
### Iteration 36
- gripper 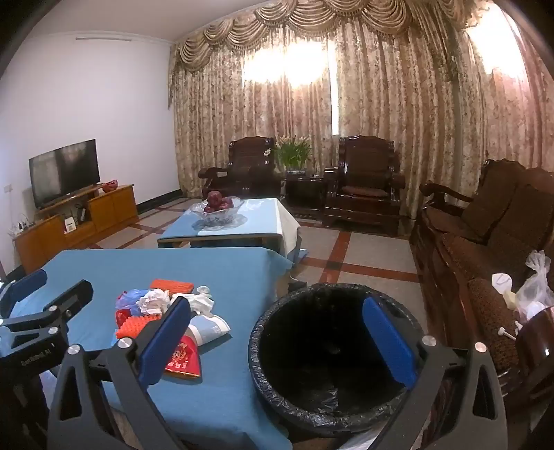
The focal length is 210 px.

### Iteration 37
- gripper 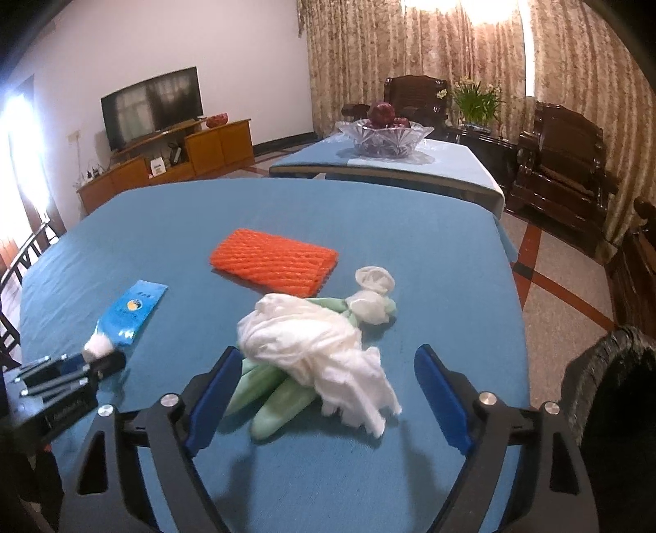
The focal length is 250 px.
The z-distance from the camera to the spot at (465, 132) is 1.54 meters.
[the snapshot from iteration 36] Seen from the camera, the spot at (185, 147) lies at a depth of 3.61 meters.
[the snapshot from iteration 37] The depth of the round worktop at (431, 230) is 0.30 meters.
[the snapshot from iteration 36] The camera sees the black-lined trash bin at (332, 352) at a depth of 0.50 meters.
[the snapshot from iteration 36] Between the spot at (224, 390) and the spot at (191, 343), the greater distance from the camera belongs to the spot at (191, 343).
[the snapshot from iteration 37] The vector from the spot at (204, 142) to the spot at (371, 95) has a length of 2.09 meters.
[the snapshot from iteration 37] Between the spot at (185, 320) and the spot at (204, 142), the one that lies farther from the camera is the spot at (204, 142).
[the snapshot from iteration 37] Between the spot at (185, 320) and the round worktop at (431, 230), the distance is 0.30 meters.
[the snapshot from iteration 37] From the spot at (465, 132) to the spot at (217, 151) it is 2.50 meters.
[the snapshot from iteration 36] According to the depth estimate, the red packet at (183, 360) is 0.31 meters from the camera.
